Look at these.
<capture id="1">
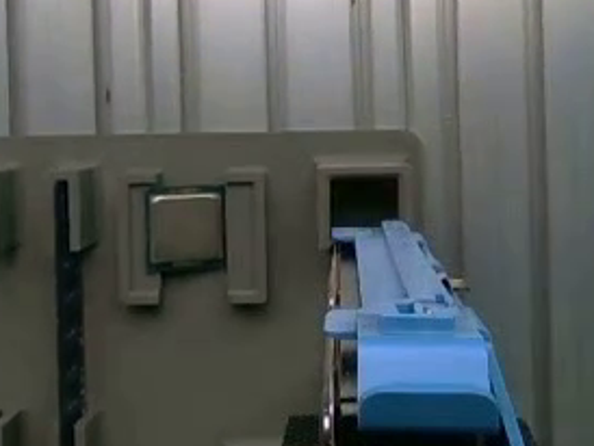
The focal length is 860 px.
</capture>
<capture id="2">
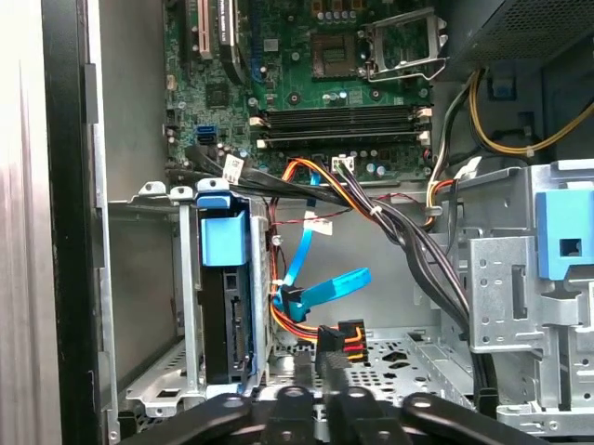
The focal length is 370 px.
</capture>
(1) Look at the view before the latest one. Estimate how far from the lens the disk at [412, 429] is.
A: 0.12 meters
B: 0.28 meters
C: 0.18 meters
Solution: A
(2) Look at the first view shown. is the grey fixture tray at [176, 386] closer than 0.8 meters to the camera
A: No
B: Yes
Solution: B
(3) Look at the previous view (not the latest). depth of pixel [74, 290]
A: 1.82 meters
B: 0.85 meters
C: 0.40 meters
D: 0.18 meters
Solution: C
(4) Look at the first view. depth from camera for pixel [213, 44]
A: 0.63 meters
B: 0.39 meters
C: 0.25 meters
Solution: B
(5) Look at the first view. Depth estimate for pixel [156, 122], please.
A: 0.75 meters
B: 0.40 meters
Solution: B
